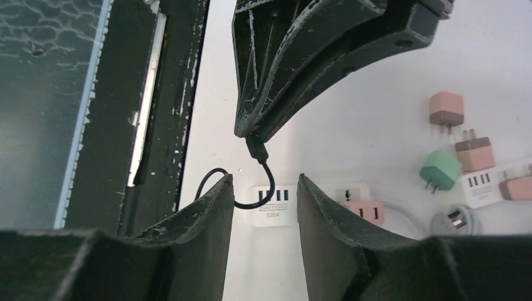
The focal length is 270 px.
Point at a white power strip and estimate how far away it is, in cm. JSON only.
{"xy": [481, 181], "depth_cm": 38.4}
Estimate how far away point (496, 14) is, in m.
0.476
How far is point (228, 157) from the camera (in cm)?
35.5
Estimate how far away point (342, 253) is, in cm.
6.1
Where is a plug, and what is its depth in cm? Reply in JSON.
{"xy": [442, 167], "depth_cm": 38.0}
